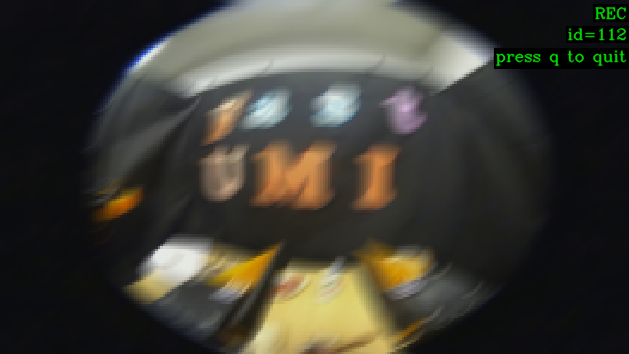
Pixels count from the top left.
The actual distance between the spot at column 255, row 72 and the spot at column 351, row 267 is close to 1675 millimeters.
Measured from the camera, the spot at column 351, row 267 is 755 millimeters away.
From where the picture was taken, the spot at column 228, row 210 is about 856 millimeters away.
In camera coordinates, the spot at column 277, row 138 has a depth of 807 millimeters.
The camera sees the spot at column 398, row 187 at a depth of 743 millimeters.
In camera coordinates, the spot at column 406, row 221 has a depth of 732 millimeters.
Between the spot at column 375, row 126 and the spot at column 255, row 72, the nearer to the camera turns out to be the spot at column 375, row 126.
